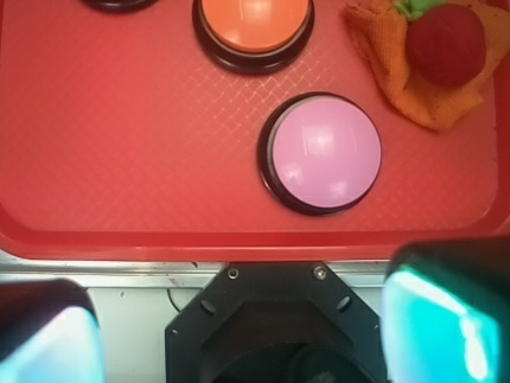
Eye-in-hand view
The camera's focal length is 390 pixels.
Which way, up or down in the image, would the orange button at <254, 6> have to slide to end up at the orange knitted cloth at <413, 81>?

down

For reaching the small fuzzy red ball, does the pink button at <324, 152> go up or down in the picture?

up

In comparison with the pink button at <324, 152>, is the red tray at <123, 182> positioned left or right in the photo?

left

Looking at this image, is the pink button at <324, 152> narrow enough for a gripper whose fingers open to 10 cm?

yes

